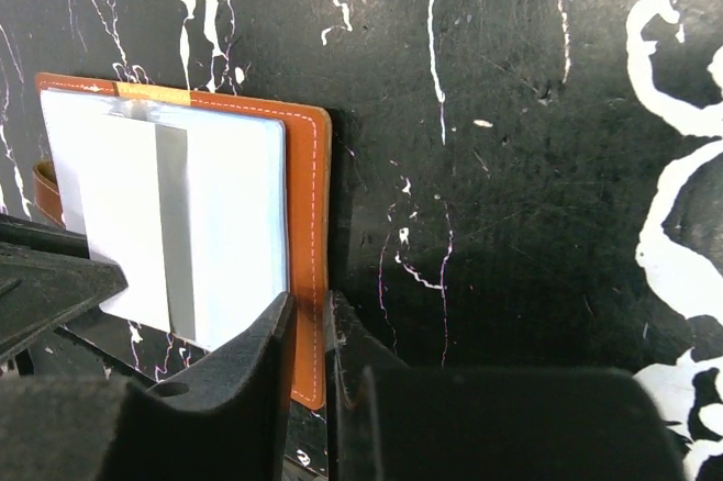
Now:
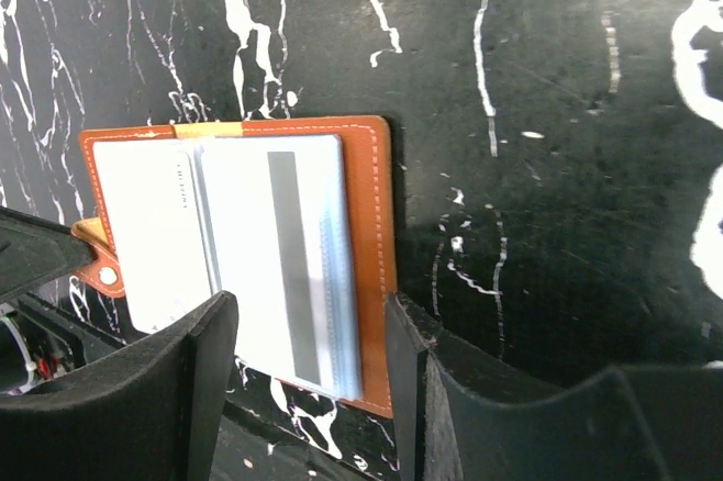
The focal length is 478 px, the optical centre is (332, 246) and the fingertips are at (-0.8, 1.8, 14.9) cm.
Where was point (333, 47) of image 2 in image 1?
[283, 22]
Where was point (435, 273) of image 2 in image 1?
[381, 266]
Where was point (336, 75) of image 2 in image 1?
[285, 51]
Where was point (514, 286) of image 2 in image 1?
[460, 280]
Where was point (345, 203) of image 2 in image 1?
[285, 193]
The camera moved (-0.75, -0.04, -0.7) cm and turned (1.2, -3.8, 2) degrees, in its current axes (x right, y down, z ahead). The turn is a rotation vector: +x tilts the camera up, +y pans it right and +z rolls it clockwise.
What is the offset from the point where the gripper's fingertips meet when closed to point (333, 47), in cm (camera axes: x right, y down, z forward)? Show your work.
Match in image 1: (283, 22)
Lens distortion: small
Without the rotation = (283, 22) rotated by (-1.2, 3.8, -2) degrees = (308, 36)
Parallax in x = 308 - 333 = -25 px
Pixels from centre = 308 - 332 = -24 px
Depth = (focal length * move right - pixels from centre * move ahead) / parallax = (478 * (-0.75) - (-24) * (-0.7)) / (-25) = (-358.5 - 16.8) / (-25) = -375.3 / (-25) = 15.0 cm
Right of the camera = (x - centre x) * depth / focal length = (333 - 332) * 15.0 / 478 = 0.0 cm
Down from the camera = (y - centre y) * depth / focal length = (47 - 246) * 15.0 / 478 = -6.2 cm
Offset = (right, down, depth) - fingertips = (0.0, -6.2, 15.0) - (-0.8, 1.8, 14.9) = (0.8, -8.0, 0.1) cm
Would the fingertips close on that exact spot? no
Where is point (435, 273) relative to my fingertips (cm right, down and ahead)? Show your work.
Match in image 1: (381, 266)
Lens distortion: small
Without the rotation = (381, 266) rotated by (-1.2, 3.8, -2) degrees = (414, 274)
Parallax in x = 414 - 435 = -21 px
Pixels from centre = 414 - 332 = 82 px
Depth = (focal length * move right - pixels from centre * move ahead) / parallax = (478 * (-0.75) - 82 * (-0.7)) / (-21) = (-358.5 - (-57.4)) / (-21) = -301.1 / (-21) = 14.3 cm
Right of the camera = (x - centre x) * depth / focal length = (435 - 332) * 14.3 / 478 = 3.1 cm
Down from the camera = (y - centre y) * depth / focal length = (273 - 246) * 14.3 / 478 = 0.8 cm
Offset = (right, down, depth) - fingertips = (3.1, 0.8, 14.3) - (-0.8, 1.8, 14.9) = (3.9, -1.0, -0.6) cm
Would the fingertips close on that exact spot? maybe
